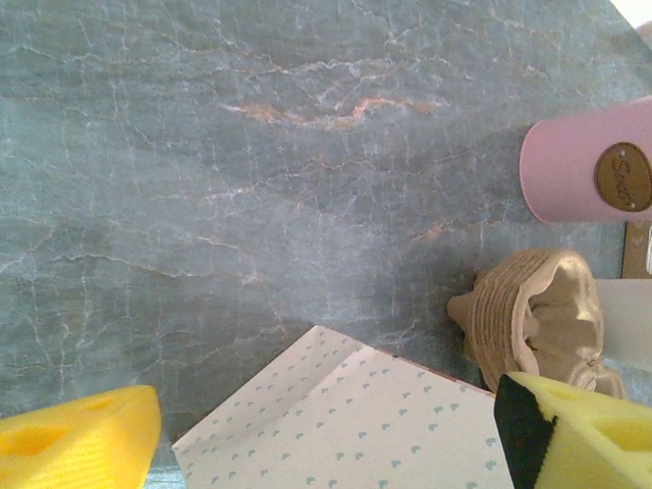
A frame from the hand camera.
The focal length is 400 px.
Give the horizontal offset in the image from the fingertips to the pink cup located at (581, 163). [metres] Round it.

right by 0.21

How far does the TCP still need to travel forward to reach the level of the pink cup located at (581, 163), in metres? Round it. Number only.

0.27

